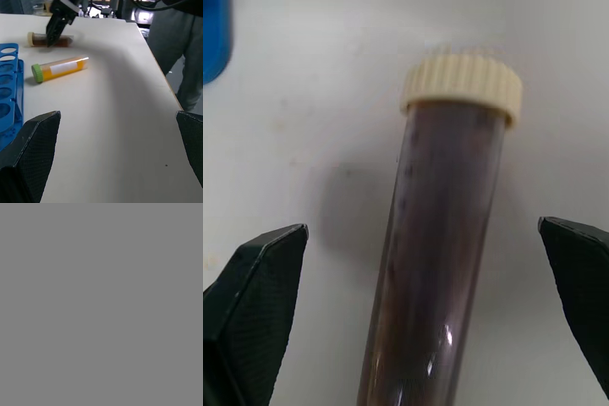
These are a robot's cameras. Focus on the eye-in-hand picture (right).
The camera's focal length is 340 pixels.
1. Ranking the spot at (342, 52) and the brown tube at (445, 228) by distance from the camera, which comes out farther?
spot at (342, 52)
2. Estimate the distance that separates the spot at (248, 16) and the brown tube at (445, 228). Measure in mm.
119
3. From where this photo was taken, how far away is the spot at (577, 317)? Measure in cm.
8.1
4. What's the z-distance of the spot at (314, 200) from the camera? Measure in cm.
12.3
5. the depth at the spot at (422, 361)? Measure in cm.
9.1
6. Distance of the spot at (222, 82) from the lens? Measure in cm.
13.1
